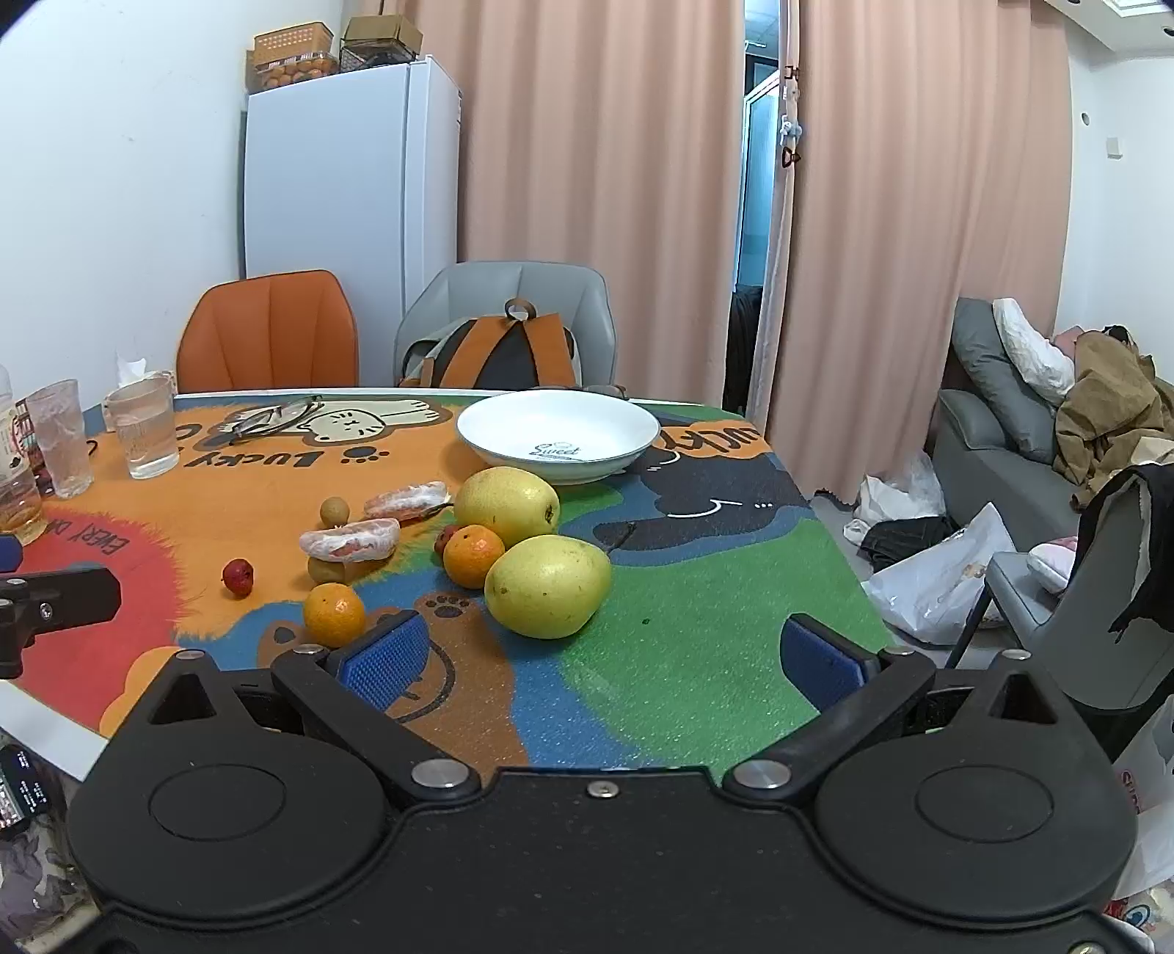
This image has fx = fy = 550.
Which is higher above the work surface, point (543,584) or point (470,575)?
point (543,584)
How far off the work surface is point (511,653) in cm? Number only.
0.0
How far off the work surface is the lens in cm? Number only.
22.7
